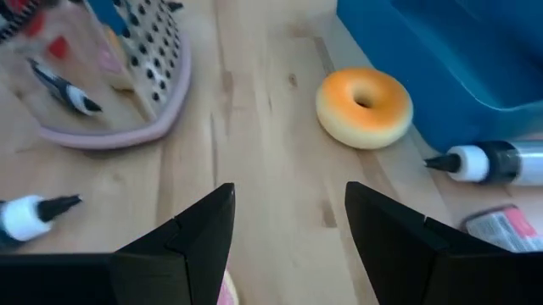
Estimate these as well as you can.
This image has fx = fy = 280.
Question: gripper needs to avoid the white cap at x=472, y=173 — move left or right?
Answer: left

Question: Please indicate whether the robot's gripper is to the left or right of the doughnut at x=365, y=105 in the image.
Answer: left

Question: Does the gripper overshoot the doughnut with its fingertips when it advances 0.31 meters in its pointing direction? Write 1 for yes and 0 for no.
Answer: 1

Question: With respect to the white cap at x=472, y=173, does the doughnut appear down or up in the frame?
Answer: up

